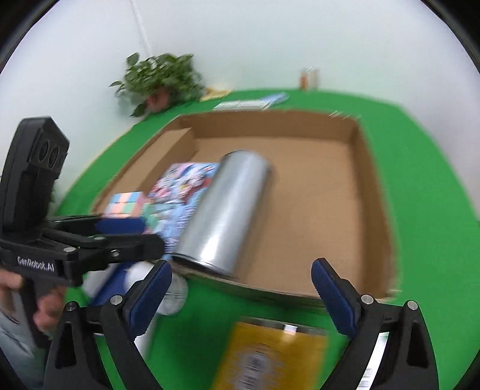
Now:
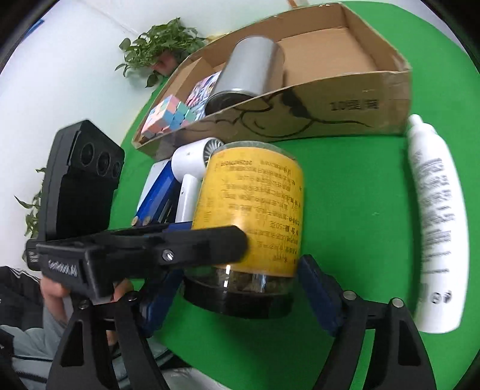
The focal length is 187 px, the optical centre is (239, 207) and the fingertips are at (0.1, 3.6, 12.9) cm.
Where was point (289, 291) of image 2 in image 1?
out of view
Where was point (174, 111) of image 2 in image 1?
[138, 217]
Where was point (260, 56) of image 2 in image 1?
[248, 193]
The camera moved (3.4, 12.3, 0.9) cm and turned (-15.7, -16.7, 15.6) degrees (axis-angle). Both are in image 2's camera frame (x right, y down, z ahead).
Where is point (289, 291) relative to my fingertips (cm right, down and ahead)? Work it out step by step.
Match in image 1: out of view, so can't triangulate
Estimated depth ≈ 11.2 cm
Right of the camera ≈ 3.3 cm
Down from the camera ≈ 5.6 cm
Offset = (right, down, depth) - fingertips = (3.3, 5.6, 11.2) - (0.1, 3.6, 12.9) = (3.2, 2.0, -1.7) cm
Between the fingers? maybe
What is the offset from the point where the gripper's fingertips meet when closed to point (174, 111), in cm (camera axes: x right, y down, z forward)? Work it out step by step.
Match in image 1: (138, 217)
Lens distortion: too large to triangulate
Estimated depth ≈ 27.1 cm
Right of the camera ≈ -11.0 cm
Down from the camera ≈ -16.3 cm
Offset = (right, down, depth) - fingertips = (-11.0, -16.3, 27.1) - (0.1, 3.6, 12.9) = (-11.1, -19.9, 14.2) cm
Between the fingers? no
